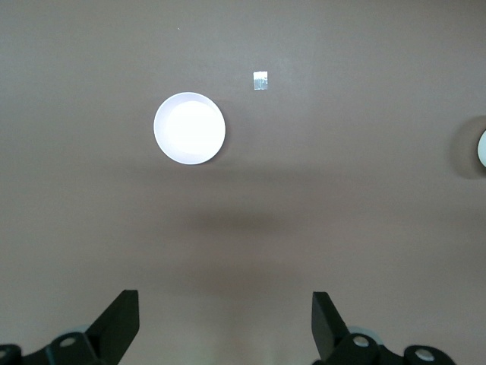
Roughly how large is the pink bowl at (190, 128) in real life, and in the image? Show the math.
Actual span ≈ 12.8 cm
Edge pixels: (189, 92), (189, 164)
Span in the image = 164 - 92 = 72 px
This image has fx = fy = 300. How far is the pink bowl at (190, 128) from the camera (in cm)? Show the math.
Depth = focal length * actual span / span in the image = 300 * 12.8 / 72 = 53.3 cm
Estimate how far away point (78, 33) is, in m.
0.498
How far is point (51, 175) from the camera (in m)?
0.562
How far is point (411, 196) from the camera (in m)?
0.570
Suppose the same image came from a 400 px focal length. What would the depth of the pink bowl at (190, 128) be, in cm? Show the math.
Depth = focal length * actual span / span in the image = 400 * 12.8 / 72 = 71.1 cm
